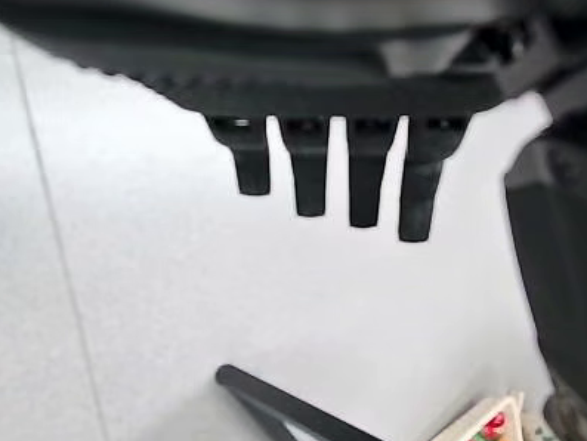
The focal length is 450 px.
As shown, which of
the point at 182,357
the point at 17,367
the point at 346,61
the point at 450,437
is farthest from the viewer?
the point at 450,437

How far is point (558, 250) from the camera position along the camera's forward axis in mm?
73

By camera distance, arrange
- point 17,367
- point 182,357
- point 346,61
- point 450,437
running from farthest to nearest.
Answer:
point 450,437 → point 182,357 → point 17,367 → point 346,61

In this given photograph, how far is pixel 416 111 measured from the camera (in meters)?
0.08

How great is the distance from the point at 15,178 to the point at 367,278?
1.987 feet

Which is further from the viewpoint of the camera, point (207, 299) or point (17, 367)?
point (207, 299)

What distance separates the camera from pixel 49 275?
535 mm

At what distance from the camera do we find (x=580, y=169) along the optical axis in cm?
6.4

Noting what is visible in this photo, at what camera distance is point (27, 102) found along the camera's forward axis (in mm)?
531

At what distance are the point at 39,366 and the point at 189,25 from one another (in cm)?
57.6

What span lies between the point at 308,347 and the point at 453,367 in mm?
538

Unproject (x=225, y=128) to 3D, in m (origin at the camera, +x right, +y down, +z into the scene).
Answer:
(-0.017, -0.023, 0.118)

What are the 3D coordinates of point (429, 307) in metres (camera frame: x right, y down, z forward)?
(0.327, 0.206, 1.038)

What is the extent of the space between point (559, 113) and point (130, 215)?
0.58 metres

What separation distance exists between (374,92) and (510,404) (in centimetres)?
119.9

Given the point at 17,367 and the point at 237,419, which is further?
the point at 237,419

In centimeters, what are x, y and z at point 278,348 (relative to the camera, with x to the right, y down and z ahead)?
(-2.5, 21.6, 74.5)

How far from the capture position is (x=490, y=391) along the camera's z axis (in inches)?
49.27

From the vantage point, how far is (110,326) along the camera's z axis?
0.57m

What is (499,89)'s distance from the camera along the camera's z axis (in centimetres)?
7.0

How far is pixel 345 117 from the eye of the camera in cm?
8.7

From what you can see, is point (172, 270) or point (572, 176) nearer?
point (572, 176)

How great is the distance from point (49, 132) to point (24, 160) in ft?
0.14
